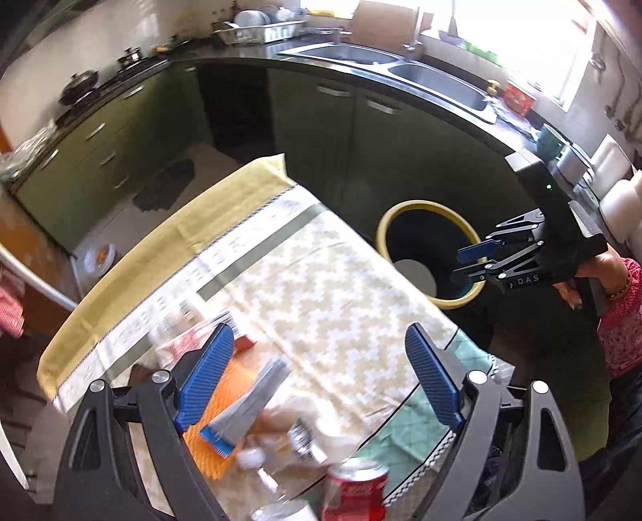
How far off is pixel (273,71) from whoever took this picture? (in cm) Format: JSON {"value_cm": 71.3}
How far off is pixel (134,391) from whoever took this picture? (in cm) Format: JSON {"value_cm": 6.1}
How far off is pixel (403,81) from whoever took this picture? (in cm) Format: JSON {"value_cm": 54.7}
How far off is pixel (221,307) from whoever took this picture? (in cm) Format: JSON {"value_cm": 30.6}
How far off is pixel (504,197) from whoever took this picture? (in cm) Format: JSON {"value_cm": 53.8}
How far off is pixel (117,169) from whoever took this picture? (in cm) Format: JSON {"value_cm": 112.0}
